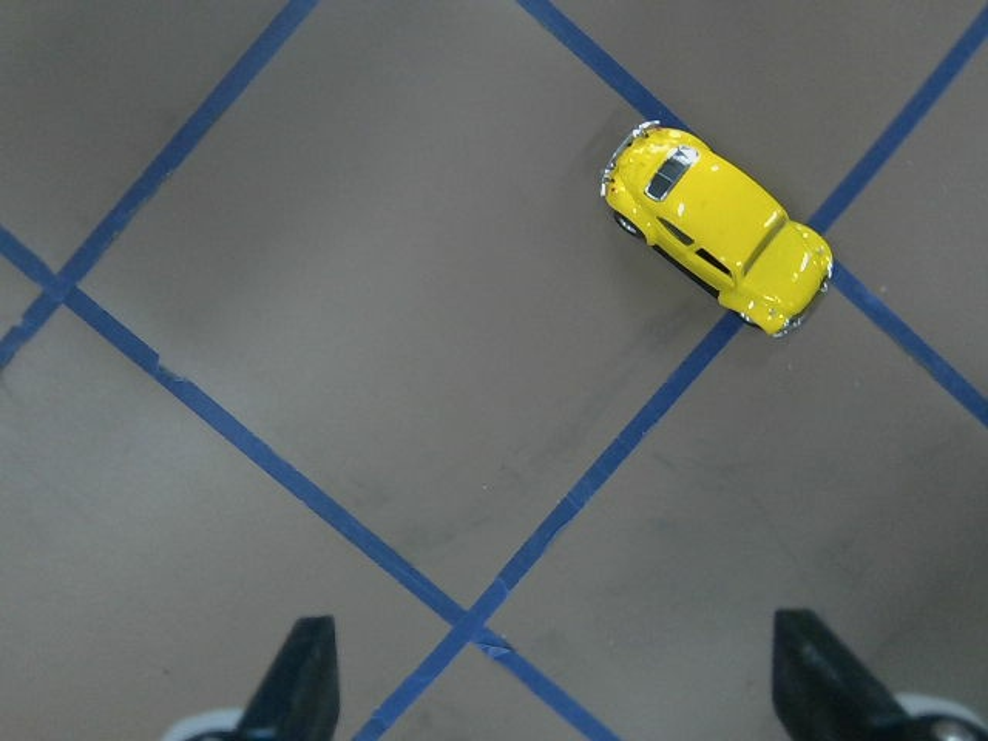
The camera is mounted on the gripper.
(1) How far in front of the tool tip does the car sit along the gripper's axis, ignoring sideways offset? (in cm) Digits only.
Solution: 14.9
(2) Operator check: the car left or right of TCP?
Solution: right
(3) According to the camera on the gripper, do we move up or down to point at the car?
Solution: up
